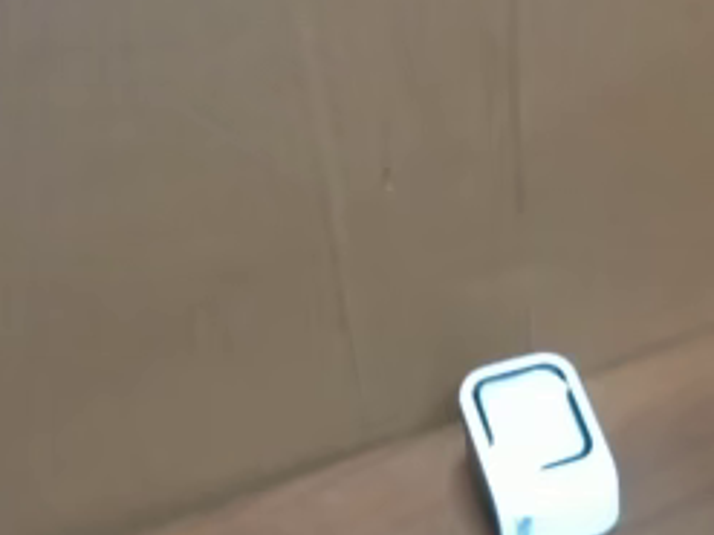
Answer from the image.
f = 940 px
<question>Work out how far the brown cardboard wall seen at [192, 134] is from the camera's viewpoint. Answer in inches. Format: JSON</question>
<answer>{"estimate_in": 24.1}</answer>
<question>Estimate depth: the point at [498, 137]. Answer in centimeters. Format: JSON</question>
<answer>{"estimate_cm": 67.1}</answer>
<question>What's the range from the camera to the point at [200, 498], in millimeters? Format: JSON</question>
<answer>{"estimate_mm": 759}</answer>
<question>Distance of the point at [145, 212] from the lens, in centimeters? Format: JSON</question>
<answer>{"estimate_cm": 63.1}</answer>
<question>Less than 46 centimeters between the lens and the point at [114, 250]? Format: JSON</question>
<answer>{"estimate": false}</answer>
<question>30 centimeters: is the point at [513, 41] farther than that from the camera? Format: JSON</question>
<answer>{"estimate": true}</answer>
